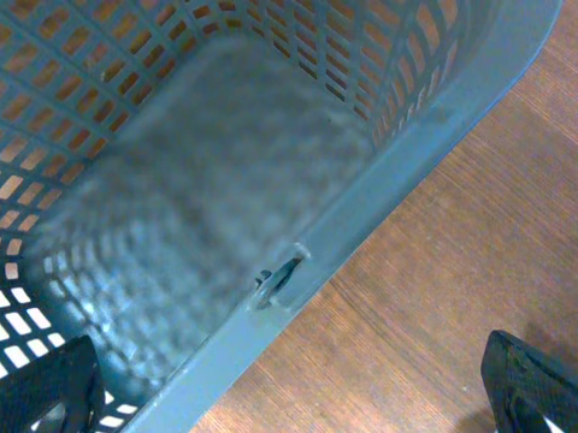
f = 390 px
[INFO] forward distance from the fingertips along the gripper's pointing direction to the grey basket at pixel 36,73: 236 millimetres.
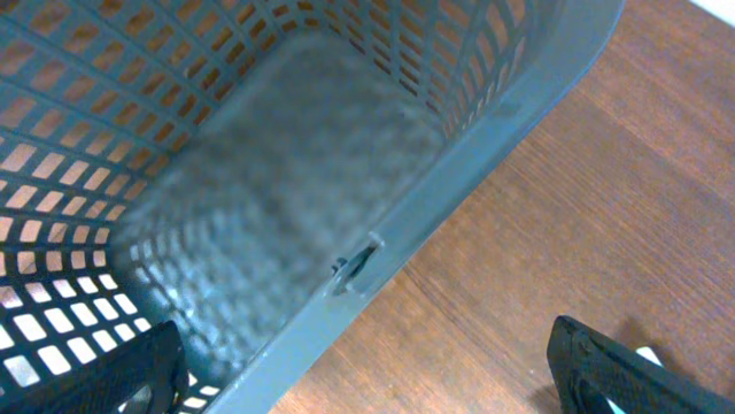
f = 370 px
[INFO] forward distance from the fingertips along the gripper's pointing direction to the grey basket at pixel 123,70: 237 millimetres.
